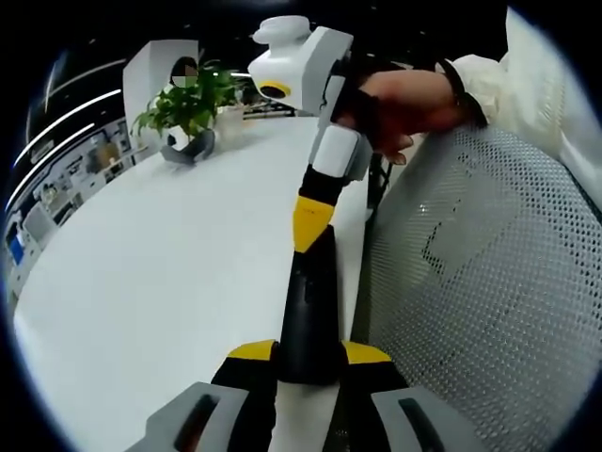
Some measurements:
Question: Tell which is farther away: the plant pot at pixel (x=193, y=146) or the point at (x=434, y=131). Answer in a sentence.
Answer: Comparing how far the plant pot at pixel (x=193, y=146) and the point at (x=434, y=131) are from the camera, the farther is the plant pot at pixel (x=193, y=146).

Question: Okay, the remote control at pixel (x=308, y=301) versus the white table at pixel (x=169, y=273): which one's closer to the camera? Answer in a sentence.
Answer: Checking the remote control at pixel (x=308, y=301) against the white table at pixel (x=169, y=273), the one with less depth is the remote control.

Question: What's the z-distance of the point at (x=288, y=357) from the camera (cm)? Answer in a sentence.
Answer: Seen from the camera, the point at (x=288, y=357) lies at a depth of 9.7 cm.

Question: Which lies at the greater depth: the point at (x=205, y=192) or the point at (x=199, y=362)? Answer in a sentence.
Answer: In this photo, of the point at (x=205, y=192) and the point at (x=199, y=362), the more distant one is the point at (x=205, y=192).

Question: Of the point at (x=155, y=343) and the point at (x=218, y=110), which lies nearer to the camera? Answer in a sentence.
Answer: Of the point at (x=155, y=343) and the point at (x=218, y=110), the lower depth value goes to the point at (x=155, y=343).

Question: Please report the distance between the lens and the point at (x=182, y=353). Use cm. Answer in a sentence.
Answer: The distance between the lens and the point at (x=182, y=353) is 10.7 cm.

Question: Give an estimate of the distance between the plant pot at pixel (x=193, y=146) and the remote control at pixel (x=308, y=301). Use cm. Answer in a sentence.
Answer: In the real scene, the plant pot at pixel (x=193, y=146) and the remote control at pixel (x=308, y=301) are separated by 59.6 cm, point to point.

